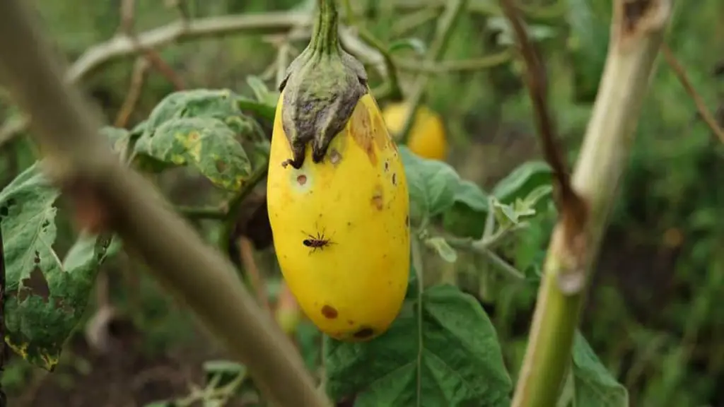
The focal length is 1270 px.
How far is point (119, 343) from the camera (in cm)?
98.9
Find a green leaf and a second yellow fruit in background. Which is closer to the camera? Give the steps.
Green leaf: pixel (425, 353), depth ≈ 53.3 cm
Second yellow fruit in background: pixel (420, 130), depth ≈ 78.8 cm
Compare the depths: 53.3 < 78.8
Closer: green leaf
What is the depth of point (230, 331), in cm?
36.6
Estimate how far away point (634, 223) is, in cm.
103.4
